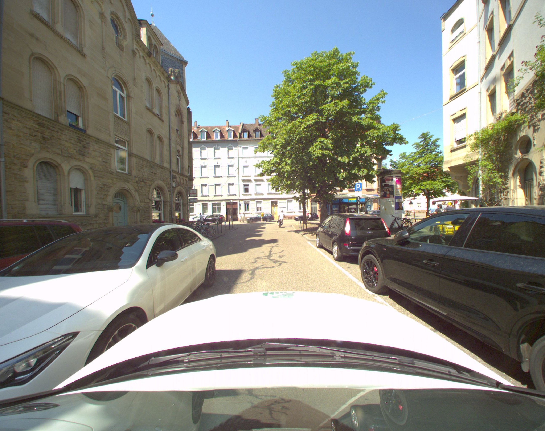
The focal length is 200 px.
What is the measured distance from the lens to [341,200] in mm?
20598

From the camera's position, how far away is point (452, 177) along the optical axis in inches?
583

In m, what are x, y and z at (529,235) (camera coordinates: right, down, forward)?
(2.34, 0.20, 1.89)

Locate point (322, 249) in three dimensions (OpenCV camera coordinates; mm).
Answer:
(2014, 1516, 8932)

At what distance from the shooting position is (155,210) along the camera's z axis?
1614 cm

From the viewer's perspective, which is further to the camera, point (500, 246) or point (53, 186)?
point (53, 186)

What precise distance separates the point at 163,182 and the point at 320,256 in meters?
14.2

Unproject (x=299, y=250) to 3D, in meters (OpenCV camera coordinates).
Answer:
(1.00, 1.50, 8.68)

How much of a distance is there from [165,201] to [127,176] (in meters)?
4.49

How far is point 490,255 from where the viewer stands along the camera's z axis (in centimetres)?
203

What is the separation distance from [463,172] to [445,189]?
884 centimetres

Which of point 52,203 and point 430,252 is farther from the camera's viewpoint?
point 52,203

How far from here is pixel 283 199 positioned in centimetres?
3977

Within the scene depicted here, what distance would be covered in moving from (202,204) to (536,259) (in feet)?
136

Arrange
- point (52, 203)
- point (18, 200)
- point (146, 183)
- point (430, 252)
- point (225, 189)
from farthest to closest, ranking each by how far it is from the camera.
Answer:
point (225, 189)
point (146, 183)
point (52, 203)
point (18, 200)
point (430, 252)

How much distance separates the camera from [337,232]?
6691 mm

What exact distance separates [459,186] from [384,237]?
16.1 metres

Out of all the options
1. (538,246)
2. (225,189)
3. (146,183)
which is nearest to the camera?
(538,246)

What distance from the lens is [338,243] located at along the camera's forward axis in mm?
6503

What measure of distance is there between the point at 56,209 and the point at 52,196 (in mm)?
555

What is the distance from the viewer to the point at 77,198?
10.3m

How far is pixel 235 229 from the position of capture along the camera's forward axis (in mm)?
21384

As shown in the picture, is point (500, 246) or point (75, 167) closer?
point (500, 246)
